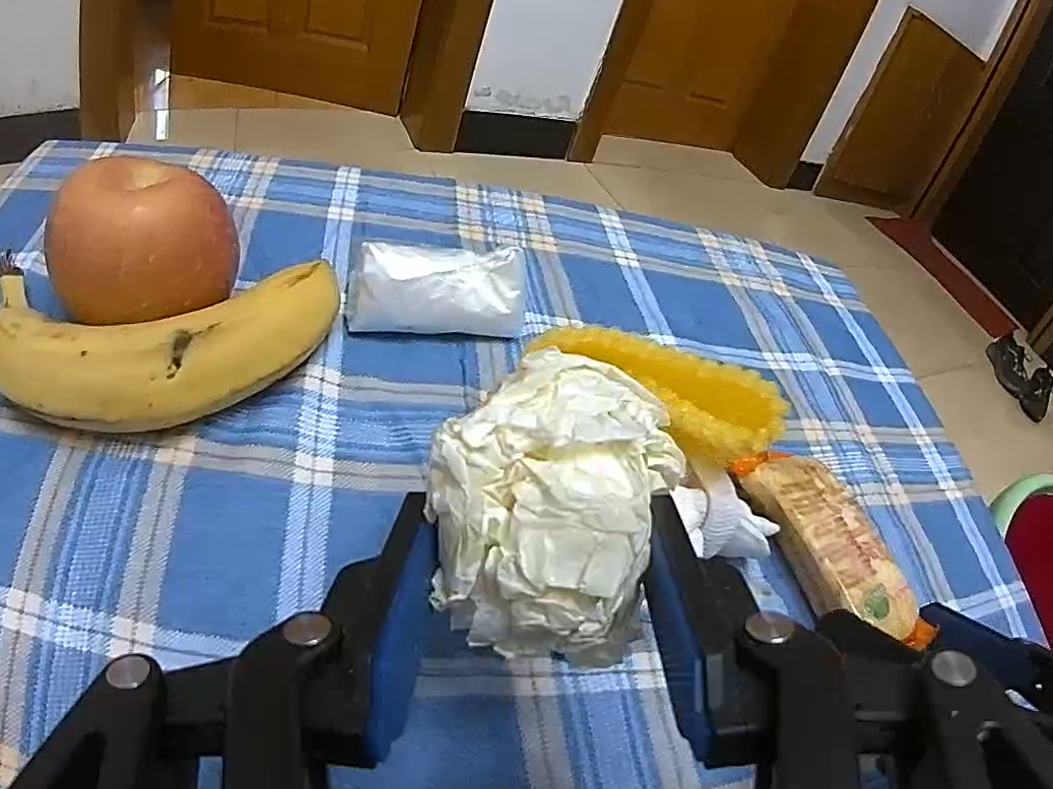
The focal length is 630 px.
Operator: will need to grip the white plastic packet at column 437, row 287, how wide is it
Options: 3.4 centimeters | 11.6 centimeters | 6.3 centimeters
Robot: 3.4 centimeters
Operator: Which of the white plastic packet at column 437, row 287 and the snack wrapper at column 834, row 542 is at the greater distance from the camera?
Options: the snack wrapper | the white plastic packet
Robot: the white plastic packet
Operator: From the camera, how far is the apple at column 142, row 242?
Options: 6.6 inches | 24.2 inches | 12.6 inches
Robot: 6.6 inches
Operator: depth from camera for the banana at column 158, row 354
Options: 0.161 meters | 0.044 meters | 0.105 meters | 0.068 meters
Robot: 0.161 meters
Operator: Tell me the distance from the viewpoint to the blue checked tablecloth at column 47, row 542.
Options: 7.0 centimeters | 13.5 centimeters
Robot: 13.5 centimeters
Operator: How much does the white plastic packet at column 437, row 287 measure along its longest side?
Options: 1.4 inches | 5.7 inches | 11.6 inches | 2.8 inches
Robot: 2.8 inches
